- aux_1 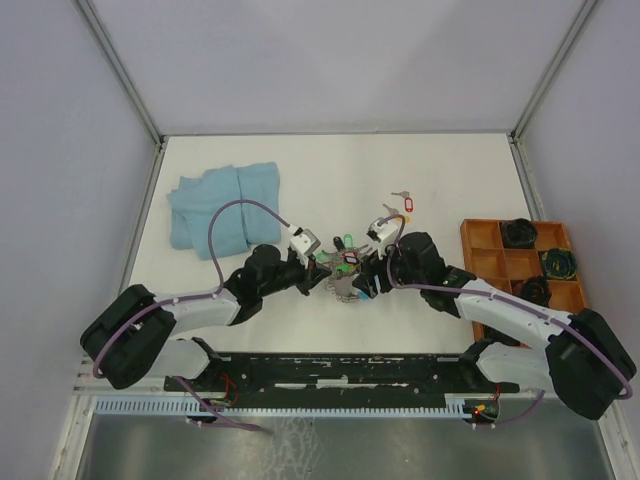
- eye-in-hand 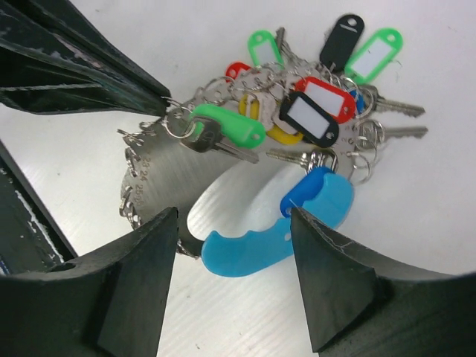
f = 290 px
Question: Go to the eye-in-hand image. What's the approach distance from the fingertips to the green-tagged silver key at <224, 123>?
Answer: about 49 millimeters

